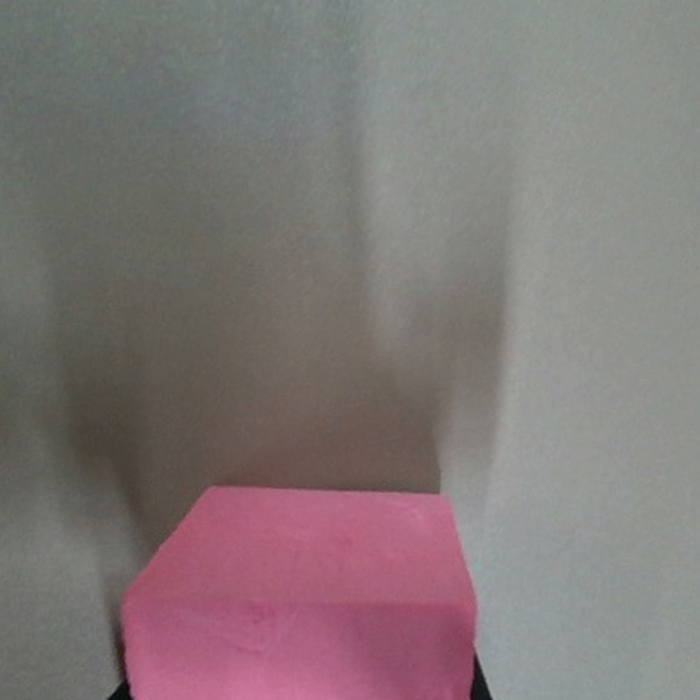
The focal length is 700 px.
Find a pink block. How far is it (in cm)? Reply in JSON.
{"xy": [300, 621], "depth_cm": 11.8}
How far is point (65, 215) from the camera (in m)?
0.145
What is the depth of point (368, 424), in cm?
16.7
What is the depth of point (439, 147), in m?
0.147
